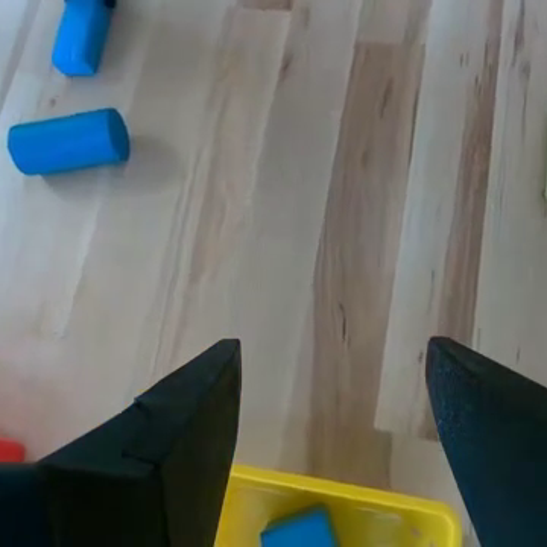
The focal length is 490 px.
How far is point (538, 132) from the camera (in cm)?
28.2
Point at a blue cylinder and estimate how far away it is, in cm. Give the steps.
Position in the image: (81, 142)
Opposite edges: (11, 153), (127, 132)
Span in the image = √((127 − 11)² + (153 − 132)²) = 118 px
Physical span ≈ 6.7 cm
Distance from the camera = focal length × physical span ÷ span in the image = 490 × 6.7 ÷ 118 = 27.8 cm
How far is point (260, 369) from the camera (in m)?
0.265
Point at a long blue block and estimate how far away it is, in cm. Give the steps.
Position in the image: (84, 25)
Opposite edges: (57, 30), (105, 41)
Span in the image = √((105 − 57)² + (41 − 30)²) = 49 px
Physical span ≈ 3.0 cm
Distance from the camera = focal length × physical span ÷ span in the image = 490 × 3.0 ÷ 49 = 30.0 cm
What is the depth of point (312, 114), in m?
0.300
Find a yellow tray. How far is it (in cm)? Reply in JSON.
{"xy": [380, 517], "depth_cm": 24.0}
